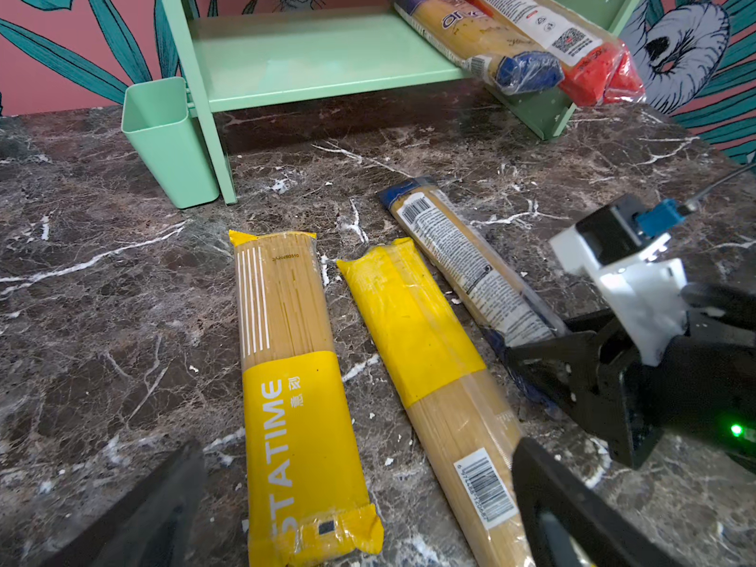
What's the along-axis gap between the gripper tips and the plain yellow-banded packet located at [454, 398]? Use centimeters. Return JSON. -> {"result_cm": 11.9}
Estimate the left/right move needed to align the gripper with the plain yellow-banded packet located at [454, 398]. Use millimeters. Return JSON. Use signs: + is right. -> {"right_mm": 79}
